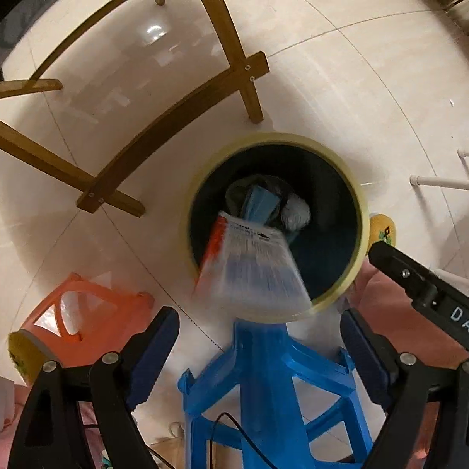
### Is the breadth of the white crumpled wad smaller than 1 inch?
Nope

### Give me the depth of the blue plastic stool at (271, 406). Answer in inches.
12.5 inches

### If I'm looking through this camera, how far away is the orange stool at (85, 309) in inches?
23.2 inches

